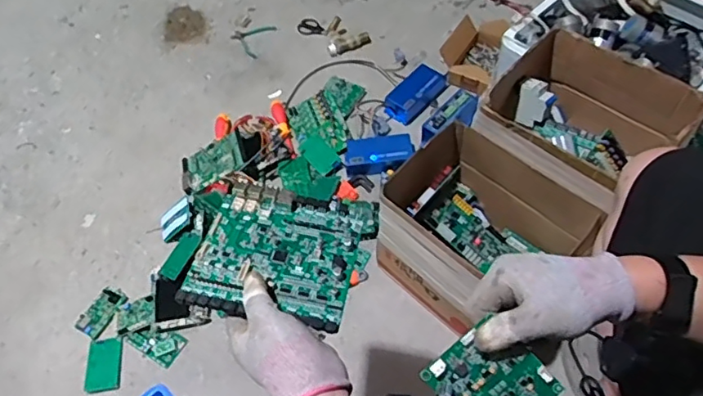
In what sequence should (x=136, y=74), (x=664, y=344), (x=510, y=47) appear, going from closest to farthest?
(x=664, y=344) < (x=510, y=47) < (x=136, y=74)

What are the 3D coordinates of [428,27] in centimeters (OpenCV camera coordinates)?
(21.0, -46.2, 151.0)

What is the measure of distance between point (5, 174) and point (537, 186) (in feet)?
4.028

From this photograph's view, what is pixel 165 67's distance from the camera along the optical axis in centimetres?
152.4

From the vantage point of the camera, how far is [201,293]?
520 millimetres

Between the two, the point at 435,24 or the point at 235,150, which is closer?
the point at 235,150

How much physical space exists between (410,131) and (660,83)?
1.773 feet

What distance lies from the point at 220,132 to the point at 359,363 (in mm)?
677

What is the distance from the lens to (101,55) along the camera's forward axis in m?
1.563

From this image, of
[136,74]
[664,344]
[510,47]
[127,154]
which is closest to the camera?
[664,344]

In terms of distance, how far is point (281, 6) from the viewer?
1.596m

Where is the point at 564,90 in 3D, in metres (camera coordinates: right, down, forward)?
(0.418, -0.211, 1.092)

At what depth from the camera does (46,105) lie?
146.9cm

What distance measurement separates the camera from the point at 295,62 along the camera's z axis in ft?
4.889

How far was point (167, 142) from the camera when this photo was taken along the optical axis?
4.578 feet

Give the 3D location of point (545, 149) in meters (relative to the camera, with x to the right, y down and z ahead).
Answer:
(0.312, -0.078, 0.895)

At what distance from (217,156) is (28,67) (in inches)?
28.00

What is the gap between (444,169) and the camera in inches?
41.09

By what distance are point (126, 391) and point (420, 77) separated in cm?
93.8

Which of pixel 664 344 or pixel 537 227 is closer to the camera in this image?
pixel 664 344

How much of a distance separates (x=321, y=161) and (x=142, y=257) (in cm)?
44.3

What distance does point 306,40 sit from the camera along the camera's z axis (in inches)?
60.26

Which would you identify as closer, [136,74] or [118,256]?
[118,256]
